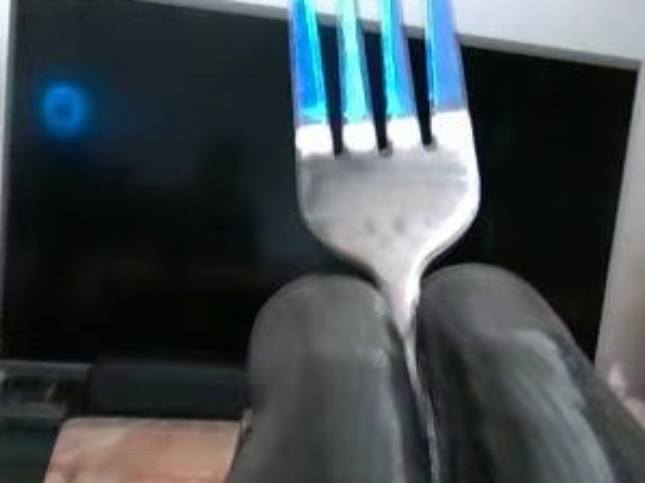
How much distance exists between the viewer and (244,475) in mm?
66

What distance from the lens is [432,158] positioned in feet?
0.374

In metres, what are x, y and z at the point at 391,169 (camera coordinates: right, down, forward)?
(0.009, -0.009, 0.113)

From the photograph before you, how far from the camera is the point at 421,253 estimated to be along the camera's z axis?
0.103 meters

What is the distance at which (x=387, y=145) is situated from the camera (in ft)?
0.415

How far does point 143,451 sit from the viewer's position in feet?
2.564

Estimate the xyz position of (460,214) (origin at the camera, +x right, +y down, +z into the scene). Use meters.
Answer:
(0.017, -0.003, 0.109)

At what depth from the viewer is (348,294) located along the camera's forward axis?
0.281 ft

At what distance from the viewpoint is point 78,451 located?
0.767m

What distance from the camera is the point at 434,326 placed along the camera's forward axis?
3.27 inches

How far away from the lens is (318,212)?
110 mm
